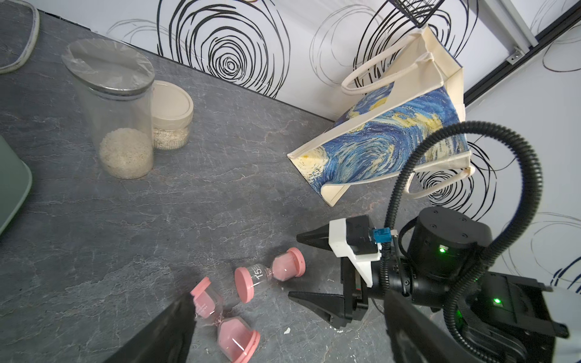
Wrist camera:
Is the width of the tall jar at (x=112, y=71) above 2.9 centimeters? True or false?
true
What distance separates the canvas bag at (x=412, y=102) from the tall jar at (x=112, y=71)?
14.9 inches
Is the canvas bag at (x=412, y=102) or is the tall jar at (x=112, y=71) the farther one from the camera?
the canvas bag
